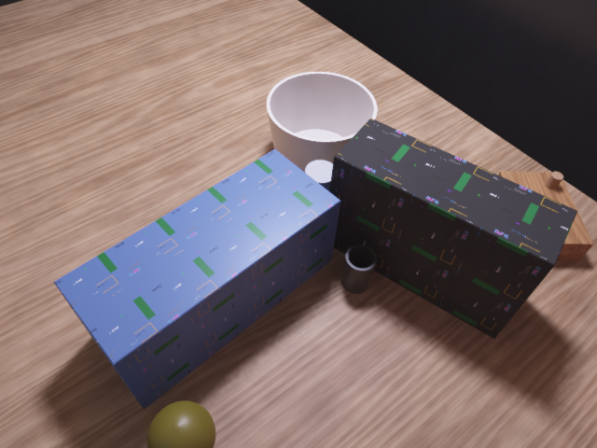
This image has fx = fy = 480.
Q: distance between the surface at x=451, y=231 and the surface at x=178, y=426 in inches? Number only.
11.3
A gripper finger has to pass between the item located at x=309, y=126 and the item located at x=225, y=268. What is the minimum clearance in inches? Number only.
1.9
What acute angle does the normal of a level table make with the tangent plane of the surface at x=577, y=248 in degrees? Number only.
1
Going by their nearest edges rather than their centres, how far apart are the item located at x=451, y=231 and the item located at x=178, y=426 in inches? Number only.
9.2
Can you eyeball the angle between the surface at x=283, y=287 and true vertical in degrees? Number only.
0
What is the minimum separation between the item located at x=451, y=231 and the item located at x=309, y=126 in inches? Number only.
1.2
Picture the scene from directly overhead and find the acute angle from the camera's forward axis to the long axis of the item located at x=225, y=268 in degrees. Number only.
44
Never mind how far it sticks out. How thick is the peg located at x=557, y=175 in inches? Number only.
0.6
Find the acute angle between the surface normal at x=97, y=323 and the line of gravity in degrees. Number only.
0
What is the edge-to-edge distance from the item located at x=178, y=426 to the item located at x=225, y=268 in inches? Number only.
0.9
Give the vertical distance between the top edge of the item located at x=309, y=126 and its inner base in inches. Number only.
3.4
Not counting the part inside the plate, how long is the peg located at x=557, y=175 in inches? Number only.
0.7
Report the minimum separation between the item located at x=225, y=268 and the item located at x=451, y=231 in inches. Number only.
0.5
